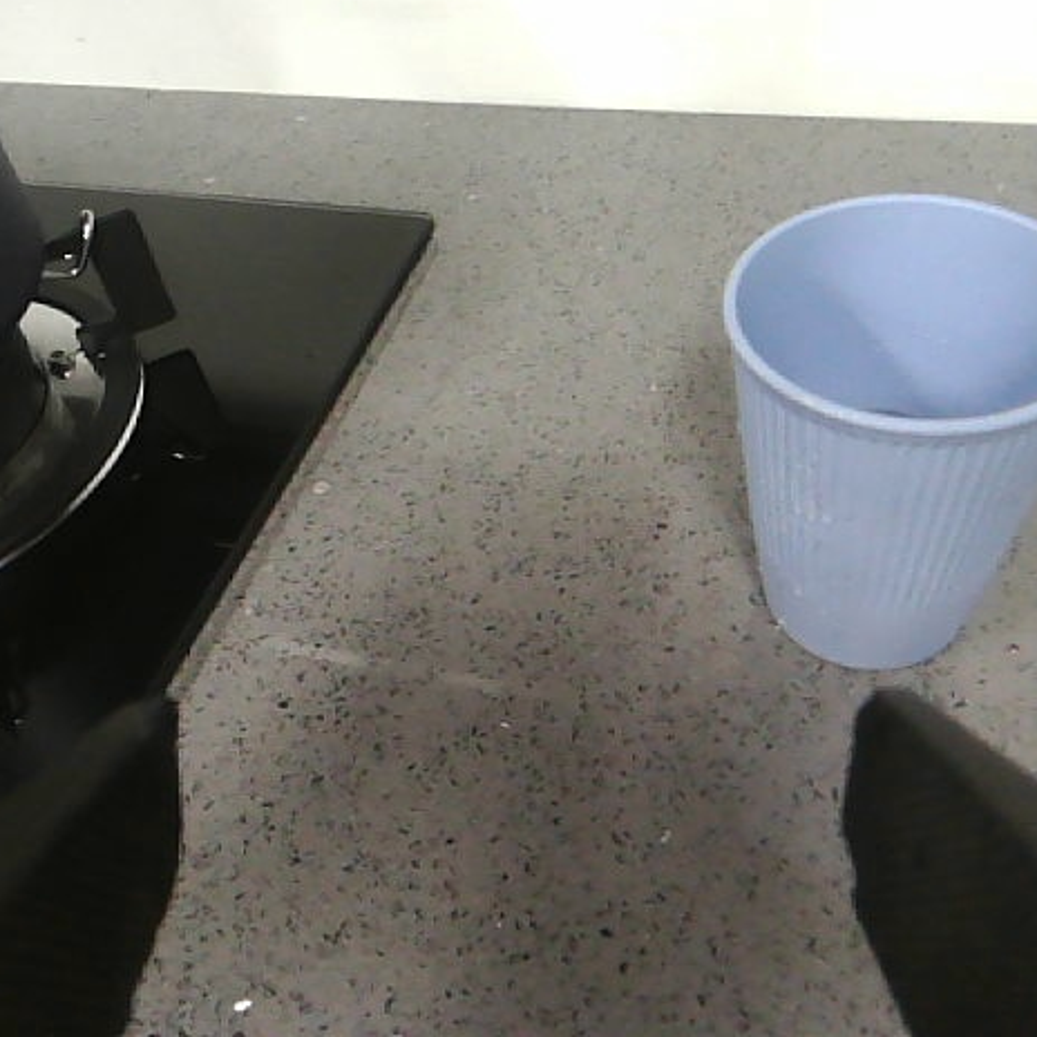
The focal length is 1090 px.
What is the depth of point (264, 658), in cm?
32.9
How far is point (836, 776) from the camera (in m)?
0.281
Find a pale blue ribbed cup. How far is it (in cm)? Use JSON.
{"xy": [924, 338], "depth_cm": 27.6}
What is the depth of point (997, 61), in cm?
46.8
